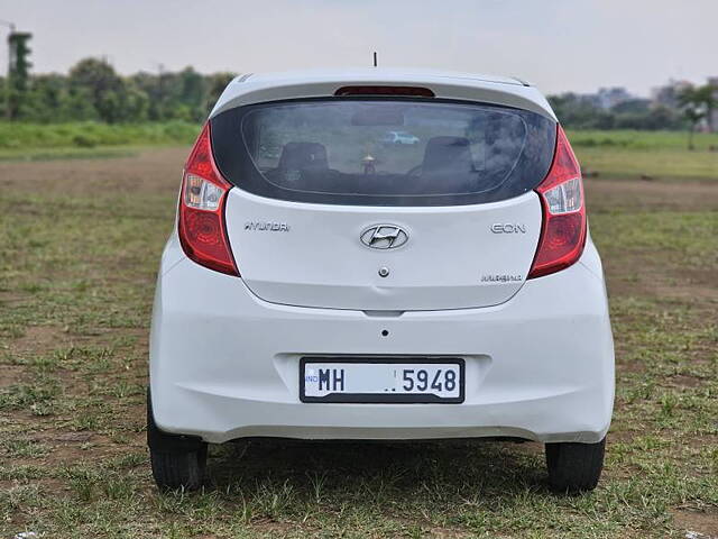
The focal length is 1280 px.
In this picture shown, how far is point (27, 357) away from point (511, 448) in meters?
3.13

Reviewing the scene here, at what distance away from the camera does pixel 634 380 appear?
6977 millimetres

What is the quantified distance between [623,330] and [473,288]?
15.4ft

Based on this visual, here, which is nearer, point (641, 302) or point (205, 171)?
point (205, 171)

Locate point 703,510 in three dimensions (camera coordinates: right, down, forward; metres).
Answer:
(1.23, 0.86, 4.55)

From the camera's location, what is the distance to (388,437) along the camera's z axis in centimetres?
423

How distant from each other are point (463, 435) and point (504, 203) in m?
0.78

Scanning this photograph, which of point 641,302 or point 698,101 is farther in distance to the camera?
point 698,101

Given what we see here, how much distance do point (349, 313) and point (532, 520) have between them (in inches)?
38.1

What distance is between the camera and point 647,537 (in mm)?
4238

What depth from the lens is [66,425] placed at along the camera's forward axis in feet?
18.9

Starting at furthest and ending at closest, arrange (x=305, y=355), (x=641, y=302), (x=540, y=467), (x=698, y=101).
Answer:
(x=698, y=101) → (x=641, y=302) → (x=540, y=467) → (x=305, y=355)

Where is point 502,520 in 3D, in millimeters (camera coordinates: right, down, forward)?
(486, 852, 4344)

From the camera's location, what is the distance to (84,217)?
56.2 feet

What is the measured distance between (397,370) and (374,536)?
0.55m

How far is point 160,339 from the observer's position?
4.28m

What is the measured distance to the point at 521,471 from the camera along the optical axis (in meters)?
5.07

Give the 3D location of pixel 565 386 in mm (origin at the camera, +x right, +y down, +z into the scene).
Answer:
(693, 393, 4281)

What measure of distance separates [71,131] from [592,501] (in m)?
57.0

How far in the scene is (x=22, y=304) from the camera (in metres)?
9.26

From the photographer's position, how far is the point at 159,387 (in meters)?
4.29

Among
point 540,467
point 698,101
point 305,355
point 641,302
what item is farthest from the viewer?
point 698,101

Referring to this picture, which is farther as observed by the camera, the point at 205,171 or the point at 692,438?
the point at 692,438
